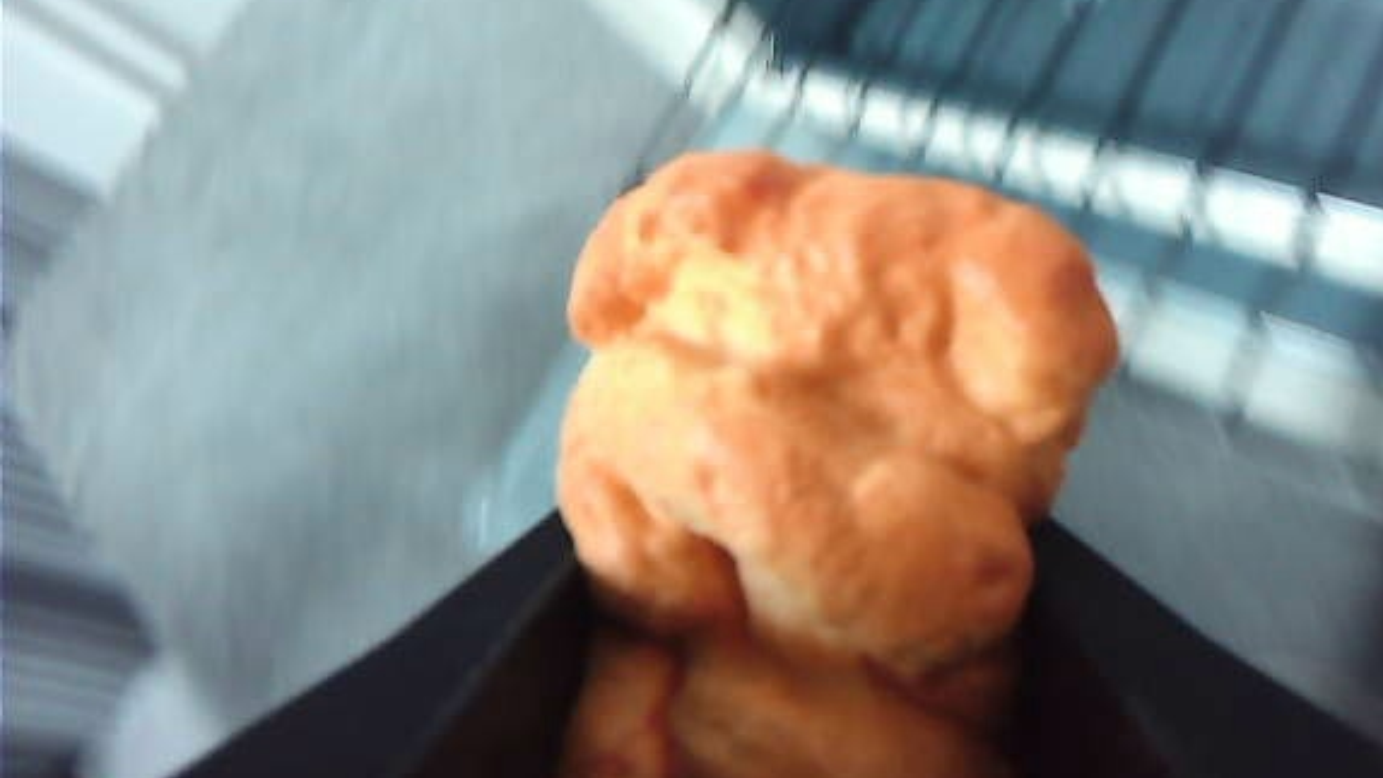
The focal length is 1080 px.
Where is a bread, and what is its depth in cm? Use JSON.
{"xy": [827, 410], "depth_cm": 8.9}
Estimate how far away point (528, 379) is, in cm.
43.0
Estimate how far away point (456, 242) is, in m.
0.50
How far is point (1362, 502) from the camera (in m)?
0.26
